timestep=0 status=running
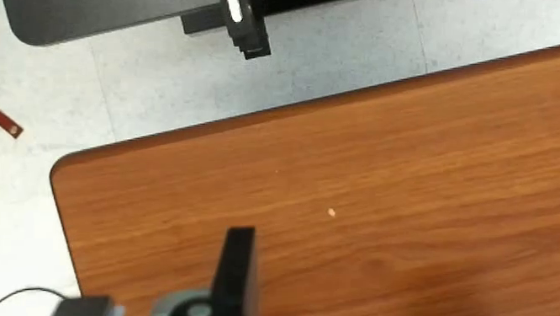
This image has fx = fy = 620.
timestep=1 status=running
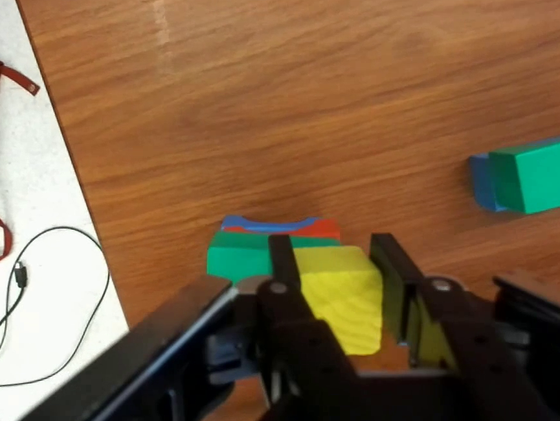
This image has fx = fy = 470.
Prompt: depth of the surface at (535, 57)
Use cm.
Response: around 27.0 cm

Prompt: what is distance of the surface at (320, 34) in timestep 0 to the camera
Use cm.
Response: around 115.0 cm

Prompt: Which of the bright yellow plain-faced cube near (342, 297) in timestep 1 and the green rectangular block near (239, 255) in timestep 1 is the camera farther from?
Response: the green rectangular block

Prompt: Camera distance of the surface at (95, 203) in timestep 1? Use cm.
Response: around 29.2 cm

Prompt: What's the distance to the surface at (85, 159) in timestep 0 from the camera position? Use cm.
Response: around 44.9 cm

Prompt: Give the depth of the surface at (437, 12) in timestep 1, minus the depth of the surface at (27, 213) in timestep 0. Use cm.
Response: -96.7 cm

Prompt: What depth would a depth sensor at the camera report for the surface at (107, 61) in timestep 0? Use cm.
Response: around 118.8 cm

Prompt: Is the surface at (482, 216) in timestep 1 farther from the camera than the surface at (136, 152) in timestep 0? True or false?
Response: false

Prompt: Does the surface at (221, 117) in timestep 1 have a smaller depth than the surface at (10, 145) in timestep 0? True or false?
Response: true

